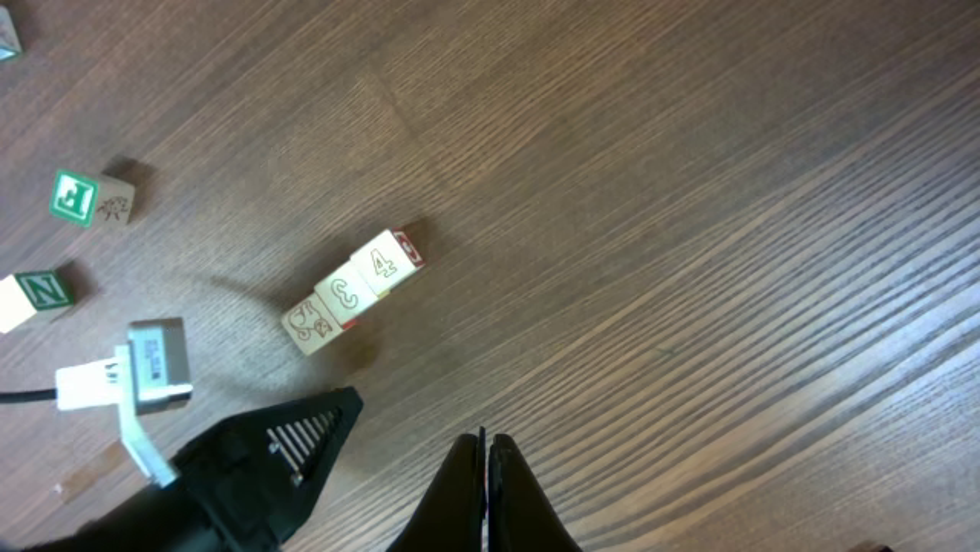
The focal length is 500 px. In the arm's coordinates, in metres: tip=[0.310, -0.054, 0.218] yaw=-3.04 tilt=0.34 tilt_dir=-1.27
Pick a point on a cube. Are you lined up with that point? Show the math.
Cube: pixel (89, 198)
Where the gripper would land: (511, 294)
Error right in the picture ≈ -0.266 m
Error up in the picture ≈ 0.060 m
Picture right, in the arm's axes = (cos(yaw), sin(yaw)) = (cos(-3.04), sin(-3.04)) = (-0.995, -0.101)
Picture up, in the arm's axes = (-sin(yaw), cos(yaw)) = (0.101, -0.995)
Move = error right × picture right + error up × picture up = -0.266 × (-0.995, -0.101) + 0.060 × (0.101, -0.995) = (0.271, -0.033) m
New position = tip + move = (0.310, -0.054) + (0.271, -0.033) = (0.581, -0.087) m
Length of the move = √(0.271² + (-0.033)²) = 0.273 m
Lined up (within 0.02 m)? 0.273 ≥ 0.02, so no
